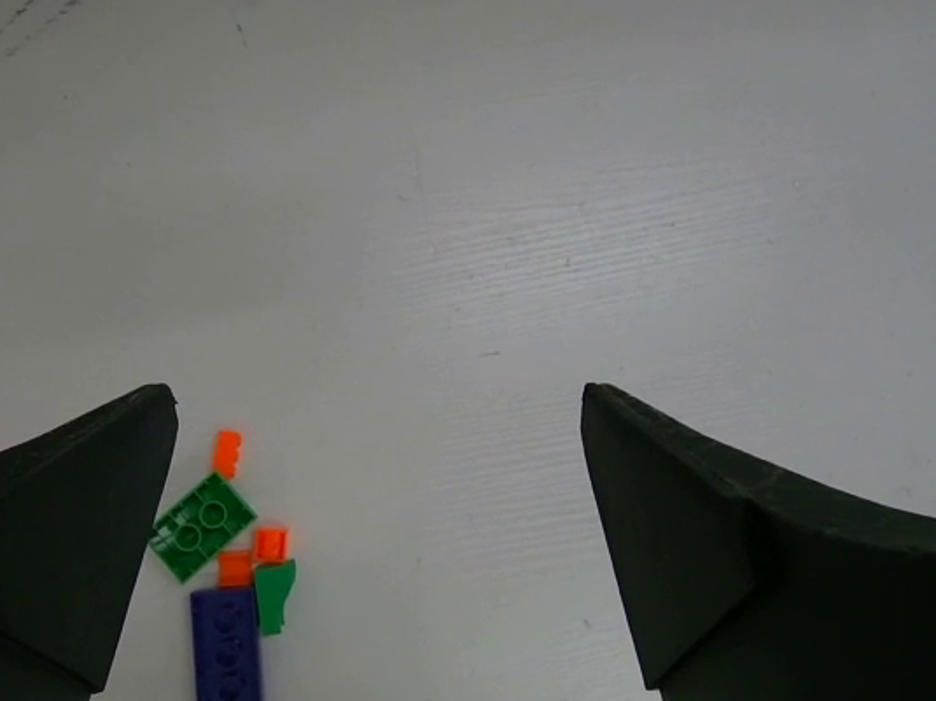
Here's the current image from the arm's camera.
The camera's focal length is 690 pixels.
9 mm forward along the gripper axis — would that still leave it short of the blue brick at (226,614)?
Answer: Yep.
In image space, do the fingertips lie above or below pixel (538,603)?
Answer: In the photo, the fingertips are above pixel (538,603).
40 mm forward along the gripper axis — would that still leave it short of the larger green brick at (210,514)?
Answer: Yep.
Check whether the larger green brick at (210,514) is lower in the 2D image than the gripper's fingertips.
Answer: Yep.
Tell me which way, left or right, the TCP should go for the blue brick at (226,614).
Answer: My answer: left.
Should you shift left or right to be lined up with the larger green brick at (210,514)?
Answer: My answer: left.
